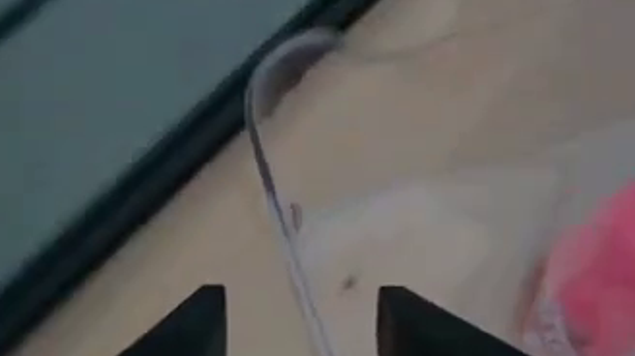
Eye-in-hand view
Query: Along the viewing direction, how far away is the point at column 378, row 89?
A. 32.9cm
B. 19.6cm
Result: A
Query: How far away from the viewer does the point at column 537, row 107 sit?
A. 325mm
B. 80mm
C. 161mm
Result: A
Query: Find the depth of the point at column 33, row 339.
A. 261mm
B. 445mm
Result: A
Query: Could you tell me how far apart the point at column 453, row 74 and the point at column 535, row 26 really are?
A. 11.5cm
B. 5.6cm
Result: B
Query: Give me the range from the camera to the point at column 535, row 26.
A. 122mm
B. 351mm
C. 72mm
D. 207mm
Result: B
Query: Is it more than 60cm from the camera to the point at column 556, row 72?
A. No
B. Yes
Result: A
